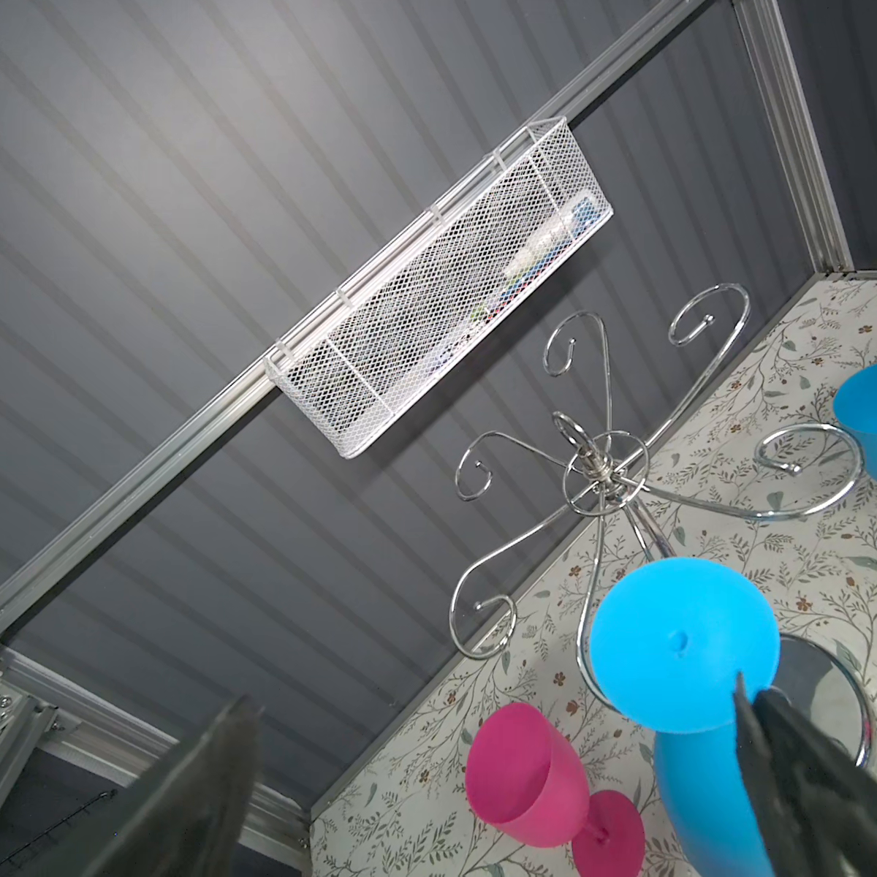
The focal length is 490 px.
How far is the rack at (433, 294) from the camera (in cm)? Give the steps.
Actual size ~ 38.3 cm
Edge pixels: (304, 412), (583, 155)
Size in the image = sqrt((583 - 304)**2 + (412 - 155)**2) = 379 px
Depth = focal length * actual size / size in the image = 490 * 38.3 / 379 = 49.5 cm
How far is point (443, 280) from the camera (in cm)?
48.9
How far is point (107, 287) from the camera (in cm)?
48.9
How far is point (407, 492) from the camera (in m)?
0.672
